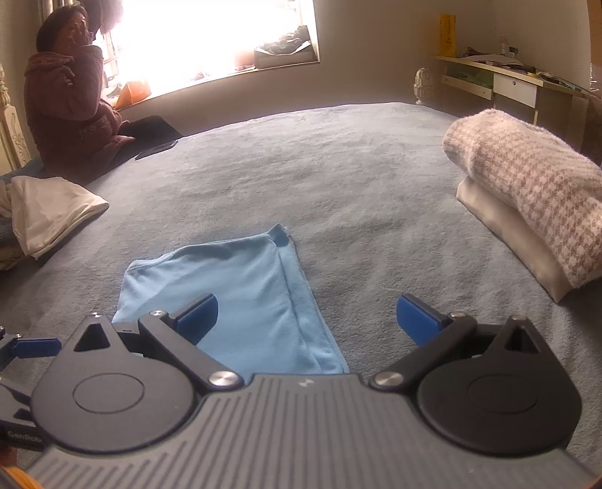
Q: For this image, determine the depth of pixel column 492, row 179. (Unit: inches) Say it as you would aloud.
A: eleven inches
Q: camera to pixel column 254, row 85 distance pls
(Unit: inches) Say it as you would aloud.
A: fifty-eight inches
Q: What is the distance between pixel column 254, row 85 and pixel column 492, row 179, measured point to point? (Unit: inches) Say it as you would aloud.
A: sixty inches
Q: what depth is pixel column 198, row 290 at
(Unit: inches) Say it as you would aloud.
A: eleven inches
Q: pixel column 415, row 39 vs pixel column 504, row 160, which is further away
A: pixel column 415, row 39
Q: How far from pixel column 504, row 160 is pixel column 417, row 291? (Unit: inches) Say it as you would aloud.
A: seven inches
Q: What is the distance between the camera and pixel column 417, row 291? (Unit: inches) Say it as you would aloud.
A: ten inches
